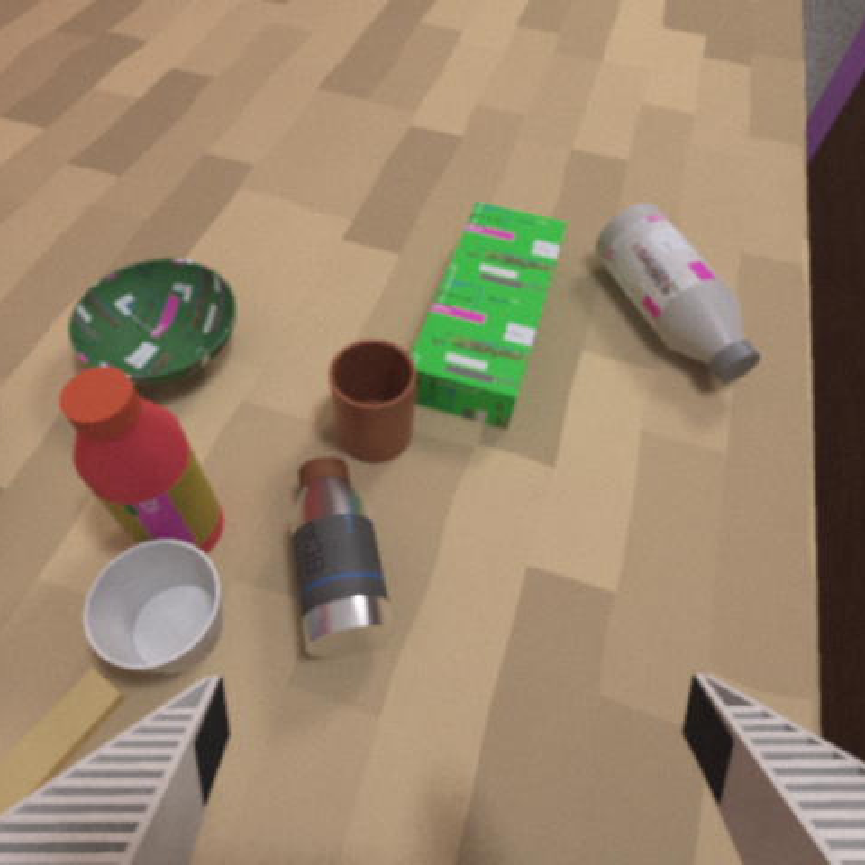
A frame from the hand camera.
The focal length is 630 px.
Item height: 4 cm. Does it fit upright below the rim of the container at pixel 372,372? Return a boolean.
True

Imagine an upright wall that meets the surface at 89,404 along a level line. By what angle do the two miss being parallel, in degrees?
90°.

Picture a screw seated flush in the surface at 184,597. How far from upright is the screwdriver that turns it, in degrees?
0°.

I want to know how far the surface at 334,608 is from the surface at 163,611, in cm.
11 cm.

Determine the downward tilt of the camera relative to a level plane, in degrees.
56°.

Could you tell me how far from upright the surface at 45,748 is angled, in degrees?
90°.

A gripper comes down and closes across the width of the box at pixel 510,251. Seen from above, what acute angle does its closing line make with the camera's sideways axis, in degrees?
12°.

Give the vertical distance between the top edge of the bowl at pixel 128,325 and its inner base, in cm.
3 cm.

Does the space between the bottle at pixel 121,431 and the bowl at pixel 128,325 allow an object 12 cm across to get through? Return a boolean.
False

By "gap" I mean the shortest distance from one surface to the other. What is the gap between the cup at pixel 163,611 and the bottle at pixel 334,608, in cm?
4 cm.

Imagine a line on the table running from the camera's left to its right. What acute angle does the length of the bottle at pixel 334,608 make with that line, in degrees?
77°.

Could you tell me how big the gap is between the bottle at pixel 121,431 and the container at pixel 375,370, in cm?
8 cm.

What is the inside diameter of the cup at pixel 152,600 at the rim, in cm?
6 cm.

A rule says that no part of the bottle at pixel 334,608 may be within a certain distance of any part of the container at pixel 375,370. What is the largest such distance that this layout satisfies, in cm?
2 cm.

